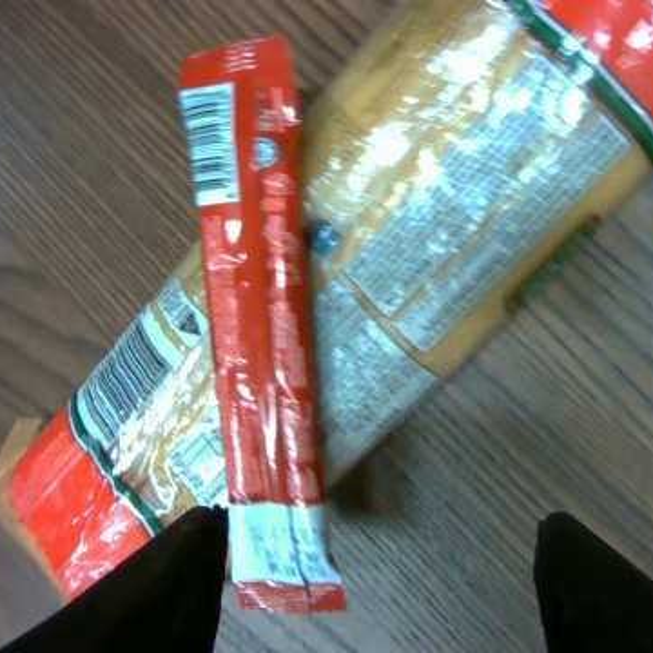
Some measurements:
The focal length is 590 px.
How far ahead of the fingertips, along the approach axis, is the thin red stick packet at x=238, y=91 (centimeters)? That'd be 9.1 centimeters.
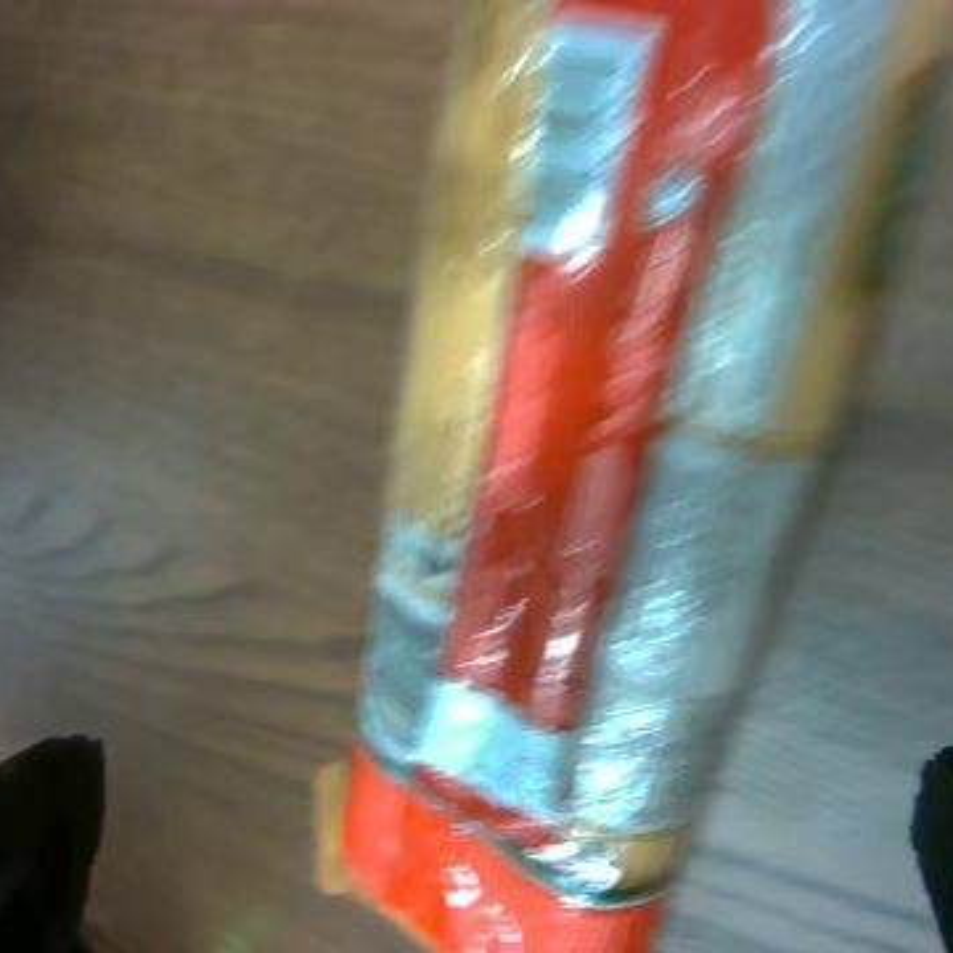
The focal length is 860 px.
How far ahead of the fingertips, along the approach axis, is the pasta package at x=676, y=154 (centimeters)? That'd be 5.9 centimeters.
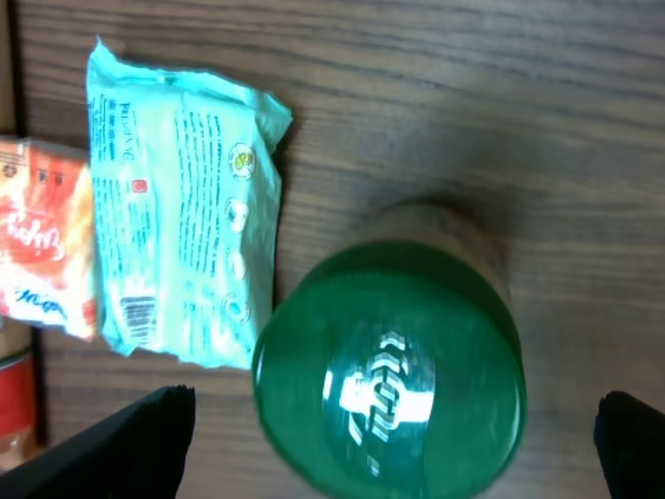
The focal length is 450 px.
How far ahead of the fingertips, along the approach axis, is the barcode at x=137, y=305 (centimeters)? That'd be 8.3 centimeters.
